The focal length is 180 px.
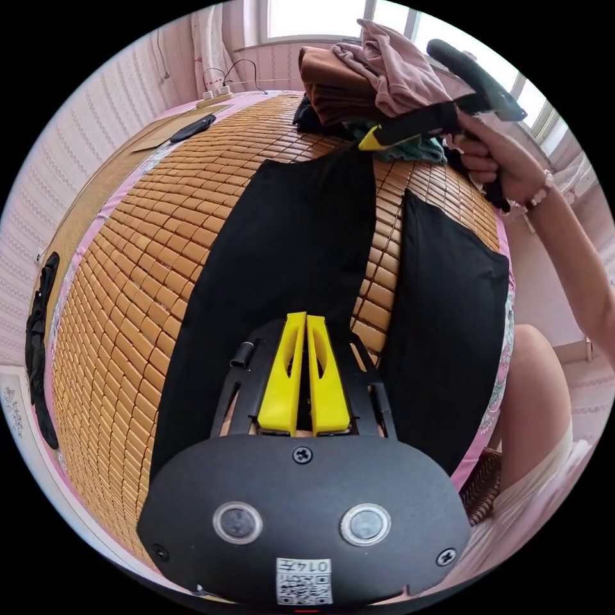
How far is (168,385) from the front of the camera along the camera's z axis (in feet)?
0.515

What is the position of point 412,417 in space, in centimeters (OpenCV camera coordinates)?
(11.1, 11.1, 15.7)

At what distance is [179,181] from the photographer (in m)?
0.235

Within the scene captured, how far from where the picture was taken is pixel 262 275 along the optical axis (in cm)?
19.0

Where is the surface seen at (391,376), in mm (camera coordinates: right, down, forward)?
(83, 64, 167)

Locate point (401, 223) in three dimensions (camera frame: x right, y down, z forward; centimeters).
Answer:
(13.0, -12.8, 21.7)

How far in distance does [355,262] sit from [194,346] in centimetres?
20.1

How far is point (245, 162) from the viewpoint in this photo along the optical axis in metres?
0.245

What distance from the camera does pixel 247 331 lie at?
0.575 ft

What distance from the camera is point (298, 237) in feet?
0.664

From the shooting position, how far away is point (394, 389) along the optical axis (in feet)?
0.537

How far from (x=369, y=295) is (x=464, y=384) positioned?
169 mm

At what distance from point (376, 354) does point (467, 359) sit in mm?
134

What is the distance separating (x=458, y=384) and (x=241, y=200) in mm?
376

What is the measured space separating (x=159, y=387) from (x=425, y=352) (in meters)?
0.309

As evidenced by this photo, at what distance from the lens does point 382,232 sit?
21.0 centimetres

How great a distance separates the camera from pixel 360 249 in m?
0.201

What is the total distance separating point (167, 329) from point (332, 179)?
12.12 inches
